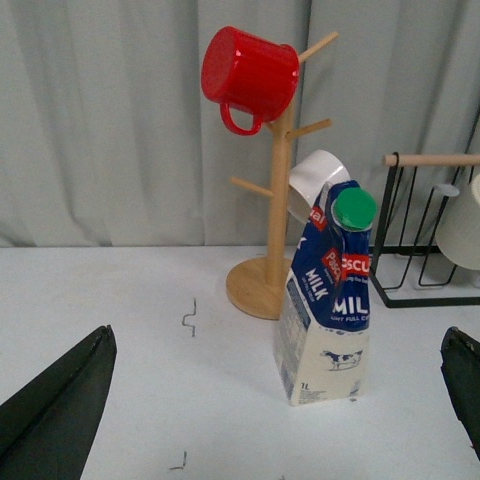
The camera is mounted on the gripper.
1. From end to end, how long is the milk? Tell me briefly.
Best guess, 23.7 cm.
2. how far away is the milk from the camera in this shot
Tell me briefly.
30.6 cm.
